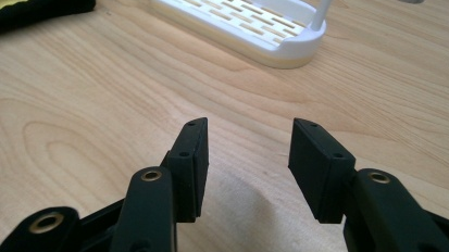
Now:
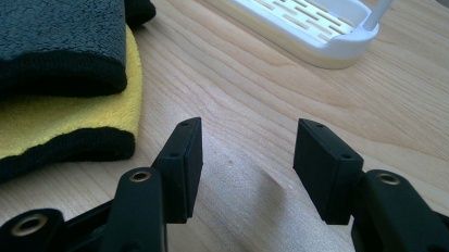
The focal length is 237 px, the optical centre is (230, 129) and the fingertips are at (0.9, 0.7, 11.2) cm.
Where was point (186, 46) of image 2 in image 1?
[151, 62]
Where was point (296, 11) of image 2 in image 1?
[252, 19]
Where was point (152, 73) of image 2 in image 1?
[119, 90]
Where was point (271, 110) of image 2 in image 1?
[232, 112]
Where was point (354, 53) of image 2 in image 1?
[308, 52]
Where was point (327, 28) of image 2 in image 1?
[282, 32]
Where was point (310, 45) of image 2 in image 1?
[265, 49]
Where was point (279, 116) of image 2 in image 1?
[239, 117]
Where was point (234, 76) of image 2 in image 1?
[196, 85]
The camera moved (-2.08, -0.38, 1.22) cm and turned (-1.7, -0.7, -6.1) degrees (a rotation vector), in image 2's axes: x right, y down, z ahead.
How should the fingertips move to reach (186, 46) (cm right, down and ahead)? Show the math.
Match in image 1: (151, 62)
Lens distortion: small
Without the rotation = (151, 62) rotated by (1.7, 0.7, 6.1) degrees = (161, 47)
Disparity in x = 161 - 186 = -25 px
Pixels from centre = 161 - 230 = -69 px
Depth = (focal length * move right - pixels from centre * move ahead) / disparity = (237 * (-2.08) - (-69) * 1.22) / (-25) = (-492.96 - (-84.18)) / (-25) = -408.78 / (-25) = 16.4 cm
Right of the camera = (x - centre x) * depth / focal length = (186 - 230) * 16.4 / 237 = -3.0 cm
Down from the camera = (y - centre y) * depth / focal length = (46 - 129) * 16.4 / 237 = -5.7 cm
Offset = (right, down, depth) - fingertips = (-3.0, -5.7, 16.4) - (0.9, 0.7, 11.2) = (-3.9, -6.4, 5.2) cm
Between the fingers? no
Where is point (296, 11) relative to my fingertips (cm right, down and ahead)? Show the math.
Match in image 1: (252, 19)
Lens distortion: small
Without the rotation = (252, 19) rotated by (1.7, 0.7, 6.1) degrees = (267, 13)
Disparity in x = 267 - 296 = -29 px
Pixels from centre = 267 - 230 = 37 px
Depth = (focal length * move right - pixels from centre * move ahead) / disparity = (237 * (-2.08) - 37 * 1.22) / (-29) = (-492.96 - 45.14) / (-29) = -538.1 / (-29) = 18.6 cm
Right of the camera = (x - centre x) * depth / focal length = (296 - 230) * 18.6 / 237 = 5.2 cm
Down from the camera = (y - centre y) * depth / focal length = (11 - 129) * 18.6 / 237 = -9.3 cm
Offset = (right, down, depth) - fingertips = (5.2, -9.3, 18.6) - (0.9, 0.7, 11.2) = (4.3, -10.0, 7.4) cm
Between the fingers? no
